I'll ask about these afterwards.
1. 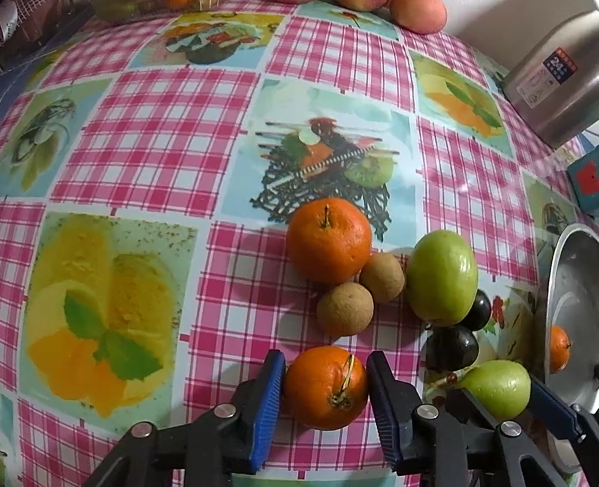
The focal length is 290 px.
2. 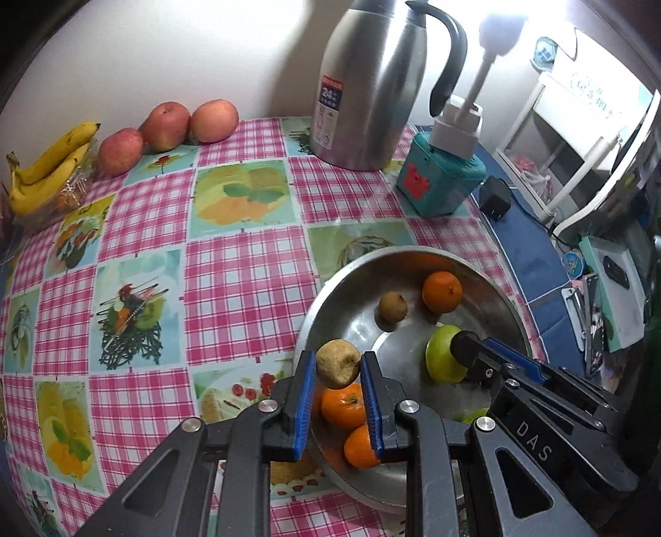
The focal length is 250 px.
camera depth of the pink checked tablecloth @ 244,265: 22.4 centimetres
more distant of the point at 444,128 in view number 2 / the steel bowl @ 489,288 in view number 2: The steel bowl @ 489,288 in view number 2
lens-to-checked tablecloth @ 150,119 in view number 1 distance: 16.1 centimetres
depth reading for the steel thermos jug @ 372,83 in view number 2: 20.3 centimetres
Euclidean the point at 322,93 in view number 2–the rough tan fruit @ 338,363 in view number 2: 29.0 centimetres
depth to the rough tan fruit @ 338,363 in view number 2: 12.1 centimetres
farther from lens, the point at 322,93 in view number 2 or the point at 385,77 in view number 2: The point at 322,93 in view number 2
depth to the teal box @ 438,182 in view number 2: 23.9 centimetres
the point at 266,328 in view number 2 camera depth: 20.3 centimetres
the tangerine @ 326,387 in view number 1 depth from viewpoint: 9.3 centimetres
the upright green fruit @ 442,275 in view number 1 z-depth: 11.9 centimetres
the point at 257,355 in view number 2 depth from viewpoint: 19.2 centimetres
